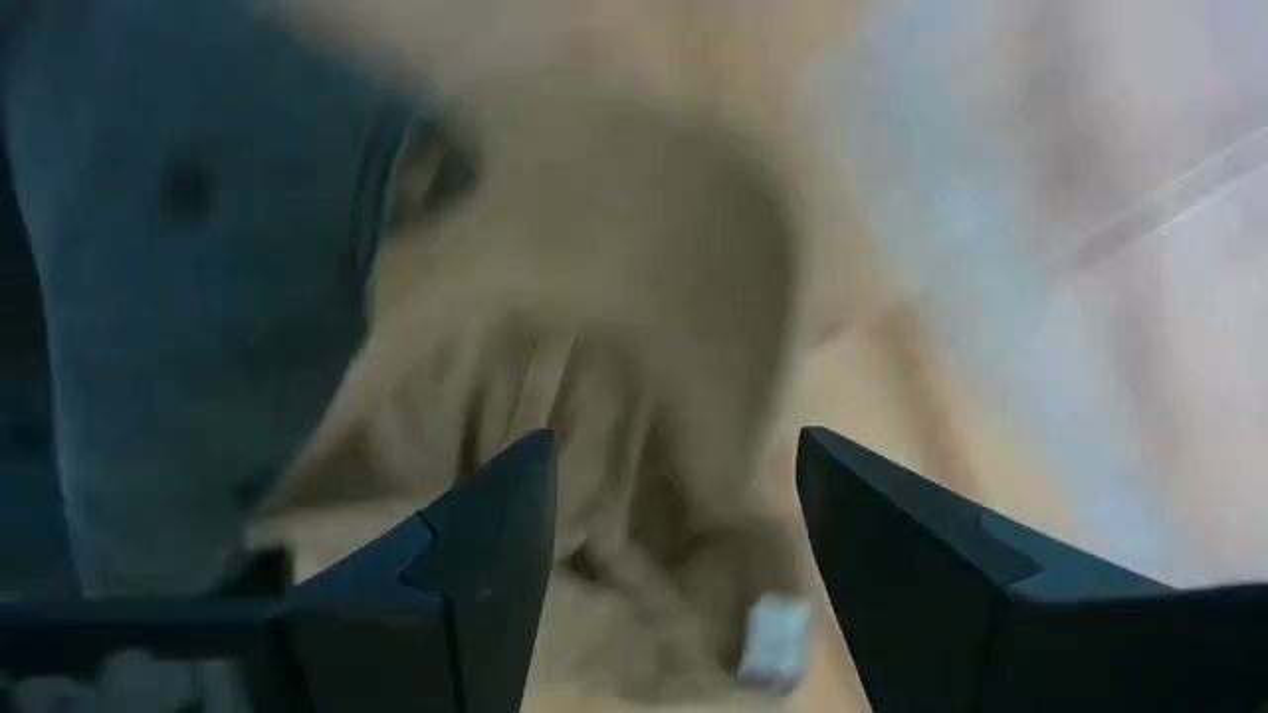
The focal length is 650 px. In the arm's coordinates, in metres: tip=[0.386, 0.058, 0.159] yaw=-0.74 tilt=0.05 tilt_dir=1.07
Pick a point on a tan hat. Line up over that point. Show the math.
Tan hat: pixel (597, 298)
Where the gripper would land: (664, 288)
Gap right in the image ≈ -0.027 m
Gap up in the image ≈ -0.004 m
Image right, in the arm's axes = (cos(yaw), sin(yaw)) = (cos(-0.74), sin(-0.74)) = (0.738, -0.674)
Image up, in the arm's axes = (-sin(yaw), cos(yaw)) = (0.674, 0.738)
Move = gap right * image right + gap up * image up = -0.027 * (0.738, -0.674) + (-0.004) * (0.674, 0.738) = (-0.023, 0.015) m
Target = tip + move = (0.386, 0.058) + (-0.023, 0.015) = (0.363, 0.073) m
Distance to move = sqrt((-0.023)^2 + 0.015^2) = 0.027 m
Lined up to begin with (within 0.02 m)? 0.027 >= 0.02, so no
